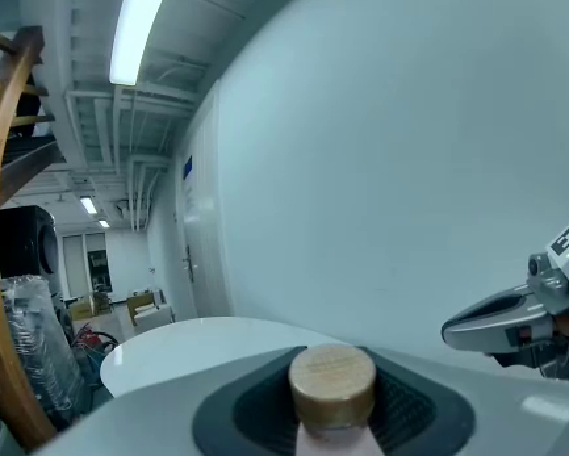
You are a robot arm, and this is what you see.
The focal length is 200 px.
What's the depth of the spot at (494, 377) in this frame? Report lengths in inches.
Depth: 7.0 in.
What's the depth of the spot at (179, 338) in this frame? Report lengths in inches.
Depth: 25.7 in.
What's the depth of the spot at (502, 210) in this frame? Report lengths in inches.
Depth: 8.7 in.
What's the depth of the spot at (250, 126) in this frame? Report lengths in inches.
Depth: 32.4 in.
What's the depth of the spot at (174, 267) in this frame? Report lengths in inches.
Depth: 88.0 in.
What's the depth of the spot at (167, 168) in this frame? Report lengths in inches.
Depth: 91.1 in.
